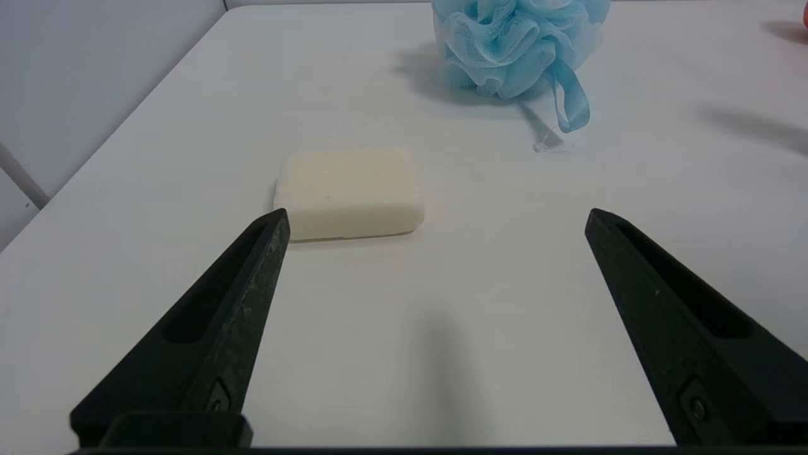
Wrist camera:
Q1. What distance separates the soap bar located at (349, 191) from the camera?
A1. 23.0 cm

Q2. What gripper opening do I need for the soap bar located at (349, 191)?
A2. 8.3 cm

